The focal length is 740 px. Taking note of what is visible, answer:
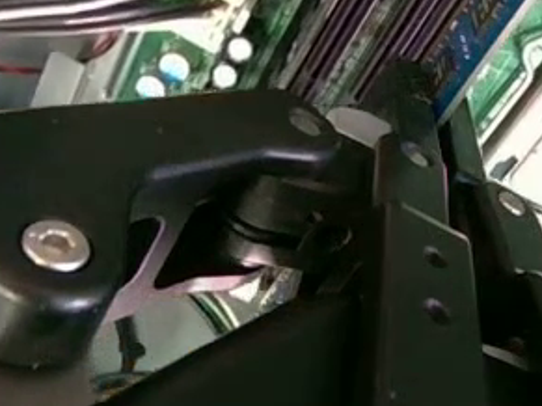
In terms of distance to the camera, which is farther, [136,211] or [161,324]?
[161,324]

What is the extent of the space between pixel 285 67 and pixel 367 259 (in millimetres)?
97

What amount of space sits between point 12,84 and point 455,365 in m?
0.184

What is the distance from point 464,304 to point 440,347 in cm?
1.0

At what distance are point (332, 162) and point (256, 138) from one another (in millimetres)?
15

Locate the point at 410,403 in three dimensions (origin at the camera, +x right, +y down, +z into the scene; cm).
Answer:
(1.3, 1.9, 7.1)

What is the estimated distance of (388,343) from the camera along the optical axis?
0.252ft

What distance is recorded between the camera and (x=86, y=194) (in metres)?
0.084

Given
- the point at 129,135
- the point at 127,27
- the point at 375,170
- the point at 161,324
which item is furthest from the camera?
the point at 161,324

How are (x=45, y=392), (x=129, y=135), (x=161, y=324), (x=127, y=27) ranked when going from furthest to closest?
(x=161, y=324) → (x=127, y=27) → (x=129, y=135) → (x=45, y=392)

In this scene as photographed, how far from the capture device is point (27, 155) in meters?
0.086

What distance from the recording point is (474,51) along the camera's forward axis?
0.468ft

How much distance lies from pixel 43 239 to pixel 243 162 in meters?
0.035

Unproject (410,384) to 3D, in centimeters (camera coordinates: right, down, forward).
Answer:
(1.4, 1.8, 7.2)

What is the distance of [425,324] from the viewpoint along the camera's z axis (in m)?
0.081

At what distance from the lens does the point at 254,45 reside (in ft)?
0.604

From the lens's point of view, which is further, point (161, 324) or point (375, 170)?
point (161, 324)

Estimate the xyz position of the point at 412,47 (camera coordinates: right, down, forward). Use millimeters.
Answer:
(35, -39, 180)

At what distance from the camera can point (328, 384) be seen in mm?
79

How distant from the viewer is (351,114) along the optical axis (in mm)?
136

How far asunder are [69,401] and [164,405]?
1.1 centimetres

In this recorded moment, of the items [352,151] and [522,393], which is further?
[352,151]

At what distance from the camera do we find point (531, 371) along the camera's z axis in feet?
0.298
